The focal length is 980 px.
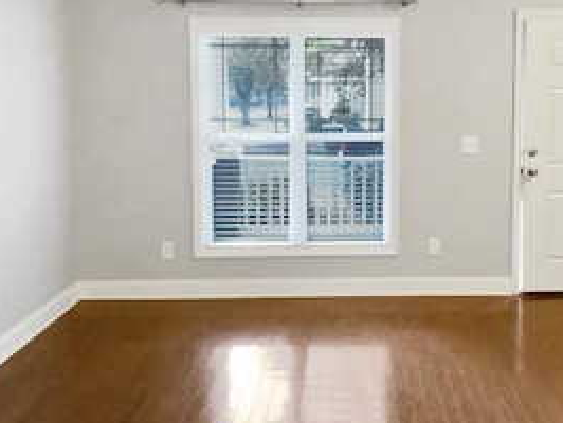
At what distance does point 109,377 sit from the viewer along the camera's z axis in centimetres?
508

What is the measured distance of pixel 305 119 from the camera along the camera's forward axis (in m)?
7.00

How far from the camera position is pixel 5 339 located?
553cm

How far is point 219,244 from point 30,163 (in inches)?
60.6

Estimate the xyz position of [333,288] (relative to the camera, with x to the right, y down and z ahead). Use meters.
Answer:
(0.38, 0.56, 7.04)

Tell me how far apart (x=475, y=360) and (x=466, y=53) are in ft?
8.28

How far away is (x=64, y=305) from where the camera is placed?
22.1 feet

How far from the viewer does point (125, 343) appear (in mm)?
5787

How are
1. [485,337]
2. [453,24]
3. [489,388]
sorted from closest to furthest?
[489,388]
[485,337]
[453,24]

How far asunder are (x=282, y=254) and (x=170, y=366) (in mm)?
1953

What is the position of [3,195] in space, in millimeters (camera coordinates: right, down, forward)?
(-1507, -79, 5579)

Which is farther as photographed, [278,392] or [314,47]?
[314,47]

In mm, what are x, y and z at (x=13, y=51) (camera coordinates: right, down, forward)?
(-1494, -893, 5803)

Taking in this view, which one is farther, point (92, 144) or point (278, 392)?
point (92, 144)

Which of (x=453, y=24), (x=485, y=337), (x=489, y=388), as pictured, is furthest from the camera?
(x=453, y=24)

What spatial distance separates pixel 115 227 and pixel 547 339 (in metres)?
3.13

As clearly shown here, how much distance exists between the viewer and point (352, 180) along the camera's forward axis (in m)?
7.05

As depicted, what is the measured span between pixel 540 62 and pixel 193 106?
2.43m

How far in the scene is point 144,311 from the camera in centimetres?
666

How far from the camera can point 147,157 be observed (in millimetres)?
7010

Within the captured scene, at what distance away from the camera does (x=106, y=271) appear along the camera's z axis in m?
7.09

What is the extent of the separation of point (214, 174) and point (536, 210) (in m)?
2.30

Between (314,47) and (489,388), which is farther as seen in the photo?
(314,47)
